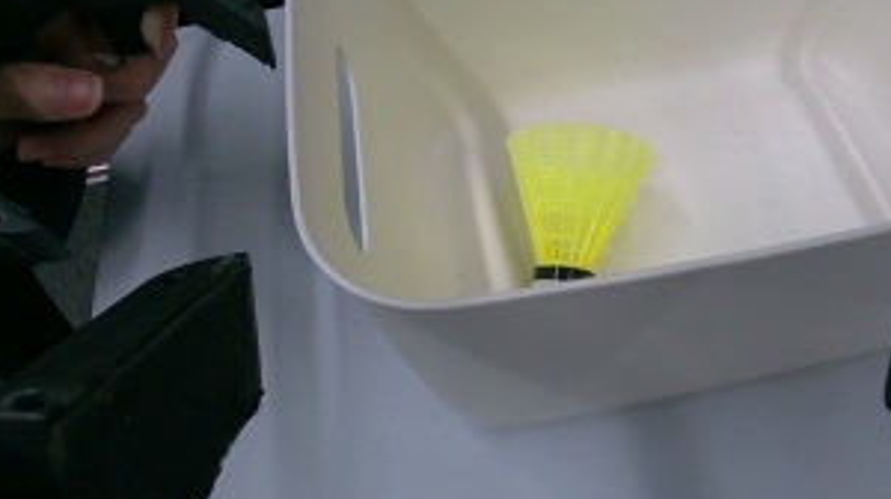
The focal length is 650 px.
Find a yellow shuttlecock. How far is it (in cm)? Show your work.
Location: (571, 197)
Endpoints: (574, 125), (602, 256)
Apparent size = sqrt((602 - 574)**2 + (256 - 125)**2) = 134 px
True size ~ 5.8 cm
Distance = focal length * true size / apparent size = 650 * 5.8 / 134 = 28.1 cm
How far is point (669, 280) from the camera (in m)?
0.14
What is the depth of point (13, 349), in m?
0.39
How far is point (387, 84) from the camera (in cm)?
27.6
